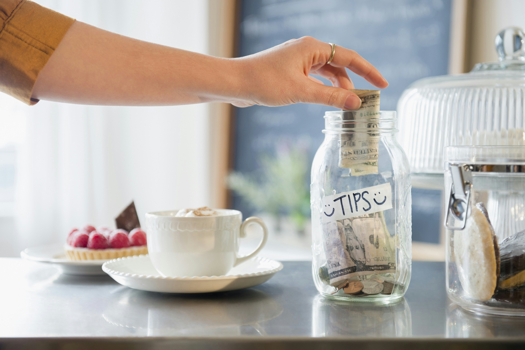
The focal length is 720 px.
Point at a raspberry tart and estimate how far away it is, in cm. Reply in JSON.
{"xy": [104, 244], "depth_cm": 81.8}
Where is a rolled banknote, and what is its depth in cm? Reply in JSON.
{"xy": [361, 142], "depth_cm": 58.6}
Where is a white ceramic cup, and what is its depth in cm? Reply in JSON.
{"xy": [198, 242], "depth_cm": 61.8}
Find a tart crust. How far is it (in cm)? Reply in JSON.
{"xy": [103, 253], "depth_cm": 80.2}
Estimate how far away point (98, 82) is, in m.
0.608
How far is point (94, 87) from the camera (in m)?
0.610
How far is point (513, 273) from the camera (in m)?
0.529
